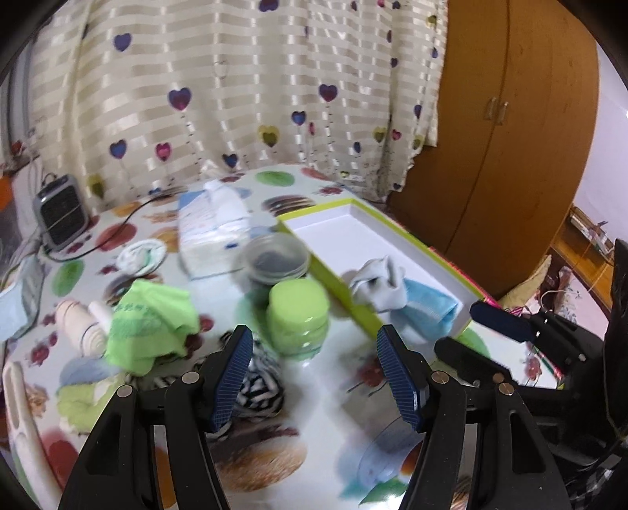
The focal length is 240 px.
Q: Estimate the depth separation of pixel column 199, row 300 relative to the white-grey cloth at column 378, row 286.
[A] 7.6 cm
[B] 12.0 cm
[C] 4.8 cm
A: C
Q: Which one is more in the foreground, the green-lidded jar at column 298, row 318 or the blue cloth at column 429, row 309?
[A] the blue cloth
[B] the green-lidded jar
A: B
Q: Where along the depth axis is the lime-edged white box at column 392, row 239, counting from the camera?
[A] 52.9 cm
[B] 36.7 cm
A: B
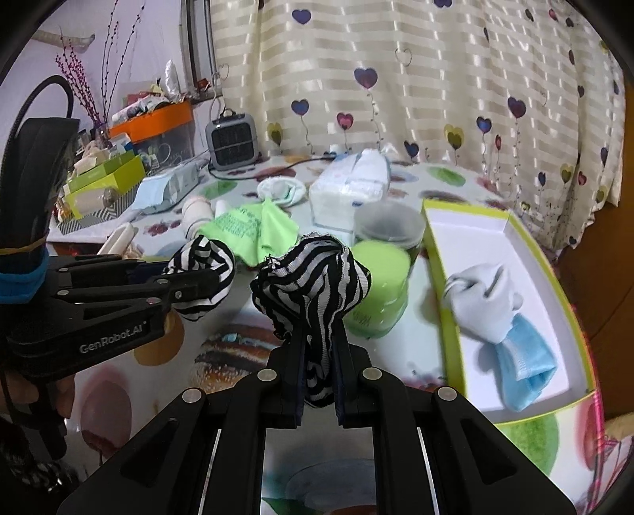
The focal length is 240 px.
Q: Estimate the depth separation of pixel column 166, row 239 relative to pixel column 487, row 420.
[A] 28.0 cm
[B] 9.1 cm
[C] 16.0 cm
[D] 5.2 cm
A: A
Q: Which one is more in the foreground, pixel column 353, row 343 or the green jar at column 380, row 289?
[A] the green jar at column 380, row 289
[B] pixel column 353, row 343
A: A
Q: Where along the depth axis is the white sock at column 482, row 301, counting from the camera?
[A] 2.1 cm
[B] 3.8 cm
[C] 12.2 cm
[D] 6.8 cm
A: C
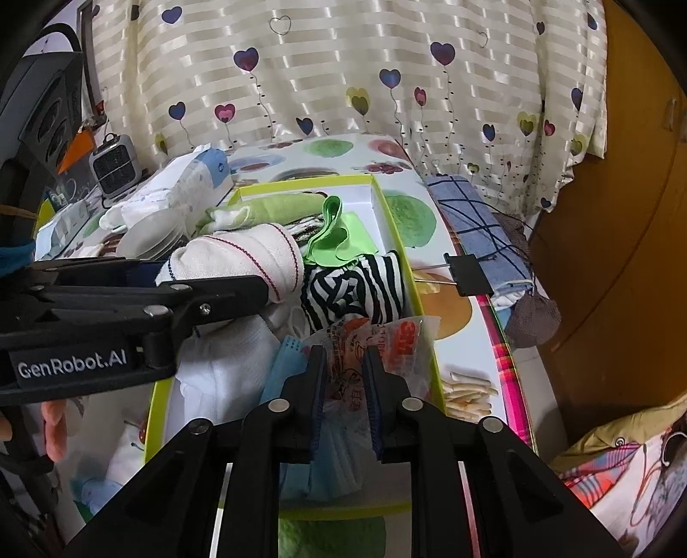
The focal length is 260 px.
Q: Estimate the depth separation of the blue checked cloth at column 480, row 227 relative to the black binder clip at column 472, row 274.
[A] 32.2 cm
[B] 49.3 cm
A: A
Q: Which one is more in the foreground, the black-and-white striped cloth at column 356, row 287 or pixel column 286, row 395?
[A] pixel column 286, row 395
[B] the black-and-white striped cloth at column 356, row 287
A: A
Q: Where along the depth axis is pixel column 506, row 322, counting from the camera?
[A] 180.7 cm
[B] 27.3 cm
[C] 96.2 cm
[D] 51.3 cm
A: D
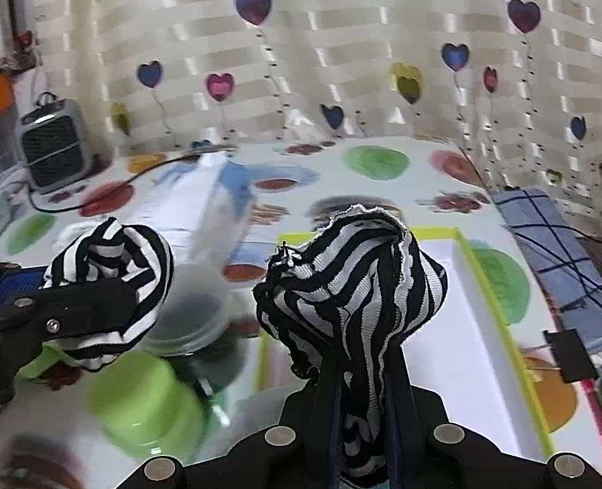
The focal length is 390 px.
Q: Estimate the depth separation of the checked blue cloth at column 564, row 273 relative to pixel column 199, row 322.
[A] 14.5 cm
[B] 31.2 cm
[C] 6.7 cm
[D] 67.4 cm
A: B
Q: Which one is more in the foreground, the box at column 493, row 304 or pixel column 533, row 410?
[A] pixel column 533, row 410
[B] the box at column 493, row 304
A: A
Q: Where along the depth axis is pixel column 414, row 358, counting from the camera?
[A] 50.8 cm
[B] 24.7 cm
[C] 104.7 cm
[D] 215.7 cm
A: B
